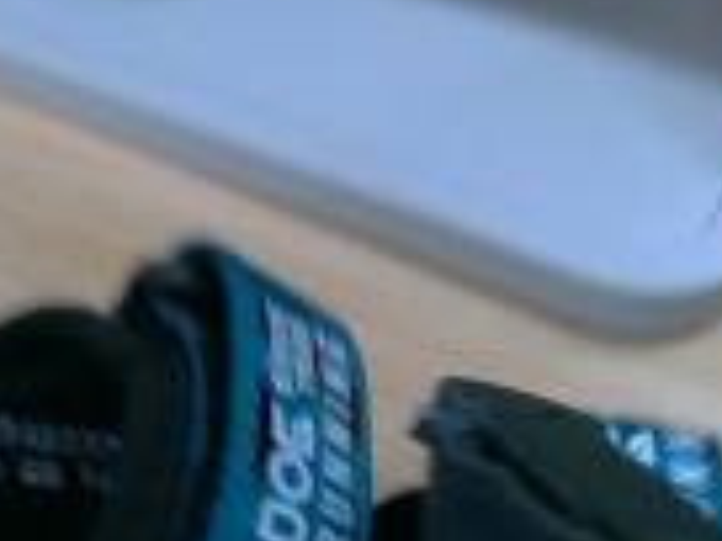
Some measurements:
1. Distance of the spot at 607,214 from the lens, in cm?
Roughly 21.8 centimetres
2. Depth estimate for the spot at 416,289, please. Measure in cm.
Roughly 22.0 centimetres
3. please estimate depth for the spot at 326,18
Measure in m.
Roughly 0.248 metres
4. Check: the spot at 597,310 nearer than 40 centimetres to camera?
Yes
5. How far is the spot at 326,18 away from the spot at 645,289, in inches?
Roughly 3.4 inches
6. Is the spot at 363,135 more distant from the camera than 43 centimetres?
No
